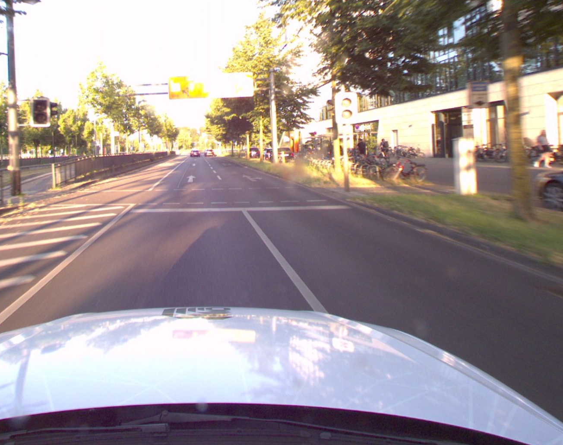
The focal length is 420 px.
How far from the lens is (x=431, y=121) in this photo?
117 feet

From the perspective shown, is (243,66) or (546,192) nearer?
(546,192)

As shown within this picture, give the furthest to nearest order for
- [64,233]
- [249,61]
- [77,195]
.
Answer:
[249,61] > [77,195] > [64,233]

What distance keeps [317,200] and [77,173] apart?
38.7 ft

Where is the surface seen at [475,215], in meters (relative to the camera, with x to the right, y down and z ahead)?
(3.11, -0.19, 7.95)

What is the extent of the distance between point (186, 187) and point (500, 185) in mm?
10831

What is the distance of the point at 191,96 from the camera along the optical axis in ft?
97.9

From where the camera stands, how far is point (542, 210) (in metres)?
9.54

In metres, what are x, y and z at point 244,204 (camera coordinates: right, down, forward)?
(-1.06, -0.48, 11.40)

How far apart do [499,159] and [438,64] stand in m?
12.3

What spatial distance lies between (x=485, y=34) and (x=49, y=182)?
53.5ft

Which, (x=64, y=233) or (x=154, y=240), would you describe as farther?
(x=64, y=233)

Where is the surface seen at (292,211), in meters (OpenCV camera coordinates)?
(0.18, -0.27, 10.19)

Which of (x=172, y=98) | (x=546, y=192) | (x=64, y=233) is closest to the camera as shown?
(x=64, y=233)

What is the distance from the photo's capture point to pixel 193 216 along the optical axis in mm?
9432

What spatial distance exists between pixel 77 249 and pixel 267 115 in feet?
107

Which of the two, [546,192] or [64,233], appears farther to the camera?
[546,192]

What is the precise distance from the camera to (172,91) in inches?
1161

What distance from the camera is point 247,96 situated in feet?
118

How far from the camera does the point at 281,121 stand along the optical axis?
3630cm

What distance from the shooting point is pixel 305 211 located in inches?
409

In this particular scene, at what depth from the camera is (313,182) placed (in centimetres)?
1667

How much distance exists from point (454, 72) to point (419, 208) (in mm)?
3862
